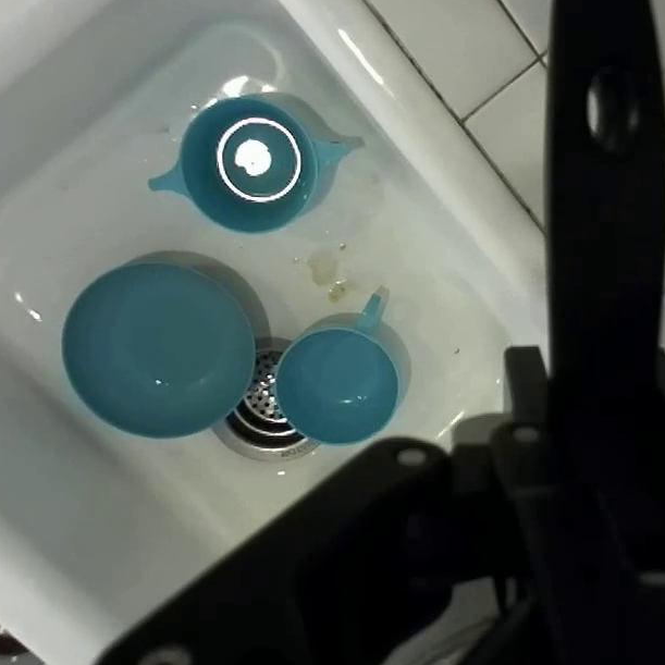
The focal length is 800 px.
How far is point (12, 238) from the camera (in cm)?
61.8
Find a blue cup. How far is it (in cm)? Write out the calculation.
Pixel: (251, 162)
Edge pixels: (187, 132), (313, 198)
Span in pixels = sqrt((313 - 187)^2 + (198 - 132)^2) = 142 px
Real span ≈ 10.0 cm
Distance = focal length * real span / span in pixels = 800 * 10.0 / 142 = 56.3 cm
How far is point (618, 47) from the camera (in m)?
0.14
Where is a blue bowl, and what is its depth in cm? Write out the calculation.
Pixel: (155, 334)
Edge pixels: (62, 340), (252, 361)
Span in pixels = sqrt((252 - 62)^2 + (361 - 340)^2) = 191 px
Real span ≈ 14.5 cm
Distance = focal length * real span / span in pixels = 800 * 14.5 / 191 = 60.7 cm
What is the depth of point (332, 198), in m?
0.64
